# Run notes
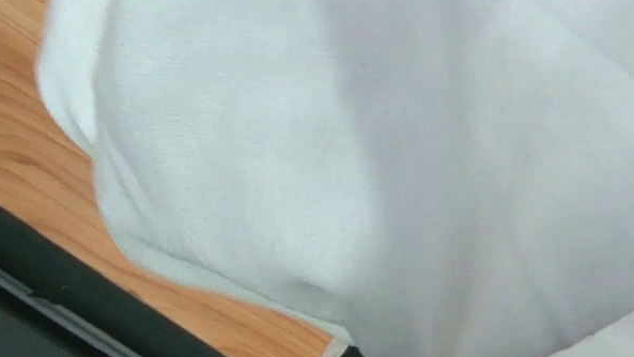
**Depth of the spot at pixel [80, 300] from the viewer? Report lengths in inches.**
9.6

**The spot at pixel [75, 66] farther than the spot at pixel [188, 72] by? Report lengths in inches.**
3.3

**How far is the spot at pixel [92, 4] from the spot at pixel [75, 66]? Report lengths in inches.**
0.8

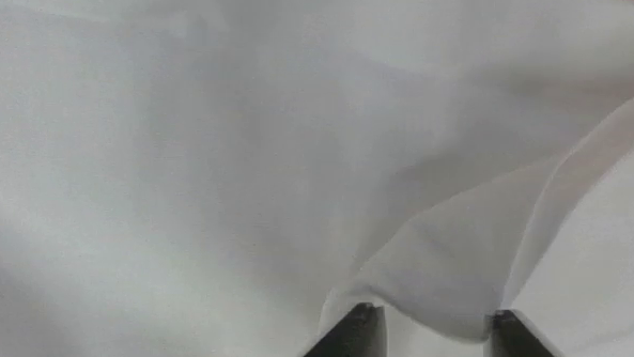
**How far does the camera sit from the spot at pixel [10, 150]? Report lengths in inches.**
5.9

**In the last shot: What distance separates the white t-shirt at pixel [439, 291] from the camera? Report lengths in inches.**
6.8

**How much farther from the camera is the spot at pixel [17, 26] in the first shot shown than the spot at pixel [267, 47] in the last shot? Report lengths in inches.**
3.2

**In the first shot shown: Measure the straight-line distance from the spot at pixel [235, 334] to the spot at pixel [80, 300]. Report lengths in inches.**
2.1

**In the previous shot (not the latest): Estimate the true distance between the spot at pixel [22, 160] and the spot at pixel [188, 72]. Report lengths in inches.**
4.5

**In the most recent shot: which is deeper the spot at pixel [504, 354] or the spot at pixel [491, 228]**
spot at pixel [491, 228]

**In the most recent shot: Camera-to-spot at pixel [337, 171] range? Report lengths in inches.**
6.5

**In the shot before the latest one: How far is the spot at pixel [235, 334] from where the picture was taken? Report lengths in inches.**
9.2

